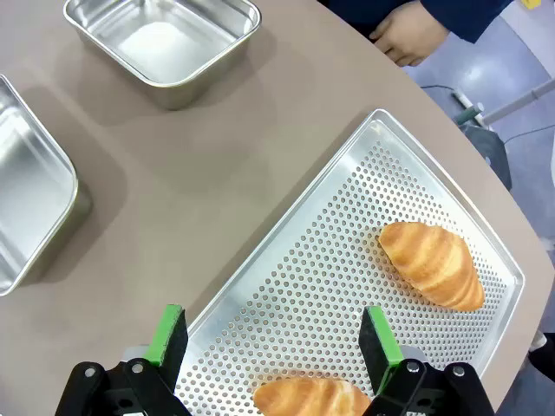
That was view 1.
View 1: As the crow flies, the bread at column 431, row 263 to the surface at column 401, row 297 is 53 mm.
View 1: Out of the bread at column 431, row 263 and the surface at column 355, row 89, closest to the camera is the bread at column 431, row 263.
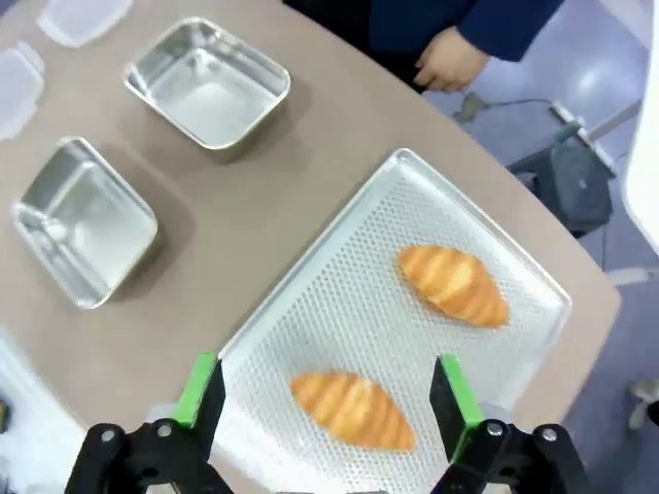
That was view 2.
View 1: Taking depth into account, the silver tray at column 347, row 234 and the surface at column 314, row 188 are 52 mm apart.
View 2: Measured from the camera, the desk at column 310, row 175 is 420 mm away.
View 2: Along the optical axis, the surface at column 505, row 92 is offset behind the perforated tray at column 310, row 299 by 1143 mm.
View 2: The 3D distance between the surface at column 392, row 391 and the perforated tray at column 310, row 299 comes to 138 mm.
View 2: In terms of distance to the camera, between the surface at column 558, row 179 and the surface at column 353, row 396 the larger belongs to the surface at column 558, row 179.
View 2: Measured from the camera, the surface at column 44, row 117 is 397 mm away.
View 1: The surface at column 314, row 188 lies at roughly 282 mm from the camera.
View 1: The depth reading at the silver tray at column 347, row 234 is 283 mm.
